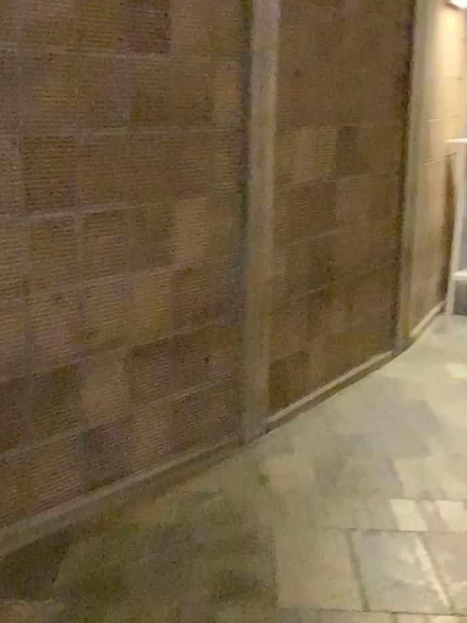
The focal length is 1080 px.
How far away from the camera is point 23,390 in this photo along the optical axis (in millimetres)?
3449

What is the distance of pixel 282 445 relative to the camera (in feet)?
14.8

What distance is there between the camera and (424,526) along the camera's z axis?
12.2 feet

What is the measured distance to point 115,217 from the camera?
373 cm

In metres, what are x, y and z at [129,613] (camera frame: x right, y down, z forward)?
(-0.29, 0.86, 3.04)

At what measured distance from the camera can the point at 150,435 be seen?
13.3 feet

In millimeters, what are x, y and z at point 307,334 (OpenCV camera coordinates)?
(342, 107, 5003)

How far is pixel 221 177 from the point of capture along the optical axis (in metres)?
4.25

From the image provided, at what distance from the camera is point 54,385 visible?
3567mm

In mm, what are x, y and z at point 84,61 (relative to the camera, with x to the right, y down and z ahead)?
(-484, -813, 3499)

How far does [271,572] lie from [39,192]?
1.40m

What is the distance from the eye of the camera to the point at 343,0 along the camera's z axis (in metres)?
4.88

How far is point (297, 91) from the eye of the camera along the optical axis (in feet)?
15.4
